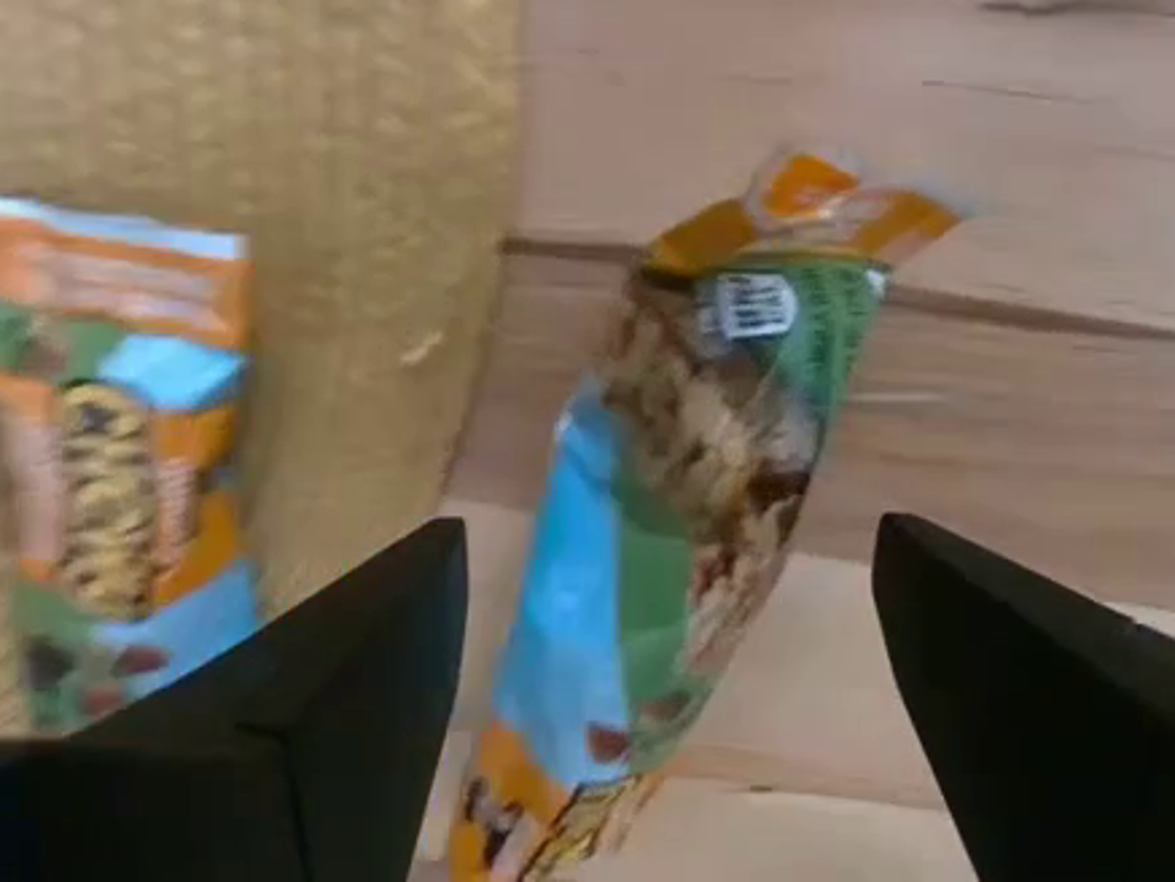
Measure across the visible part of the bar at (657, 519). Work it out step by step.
True span ≈ 3.2 cm
Endpoints: (550, 466), (779, 580)
Span in the image = √((779 − 550)² + (580 − 466)²) = 256 px
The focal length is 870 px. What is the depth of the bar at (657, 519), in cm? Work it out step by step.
Distance = focal length × true span ÷ span in the image = 870 × 3.2 ÷ 256 = 10.9 cm
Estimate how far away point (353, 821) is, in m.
0.068
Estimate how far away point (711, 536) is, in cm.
10.1
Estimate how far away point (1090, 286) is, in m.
0.111
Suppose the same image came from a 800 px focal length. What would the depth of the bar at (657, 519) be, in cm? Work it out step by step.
Distance = focal length × true span ÷ span in the image = 800 × 3.2 ÷ 256 = 10.0 cm
